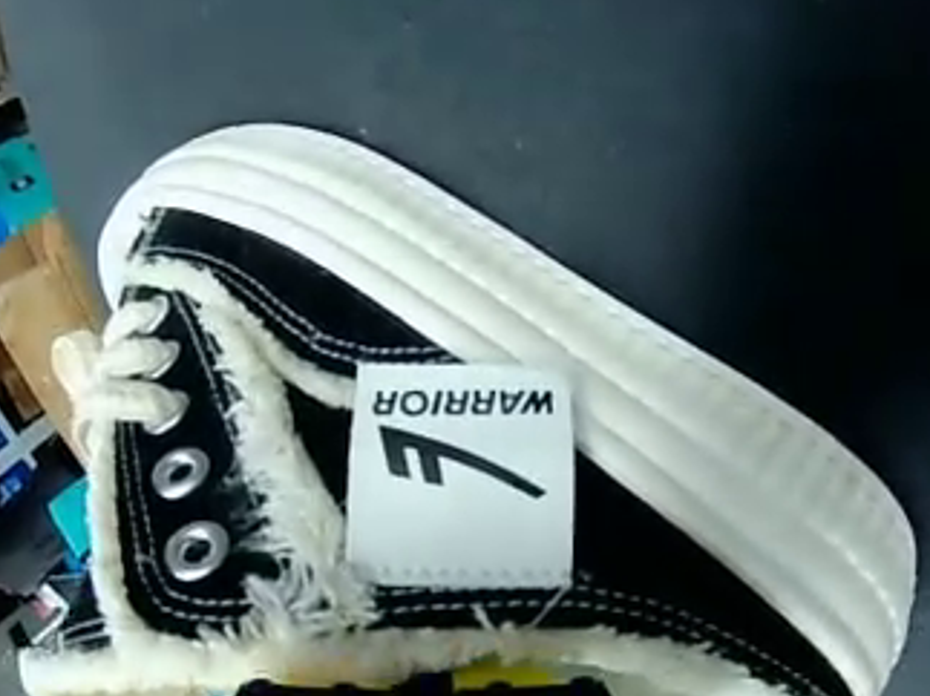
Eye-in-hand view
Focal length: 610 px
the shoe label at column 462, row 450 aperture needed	3 cm.
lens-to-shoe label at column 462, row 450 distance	9 cm.
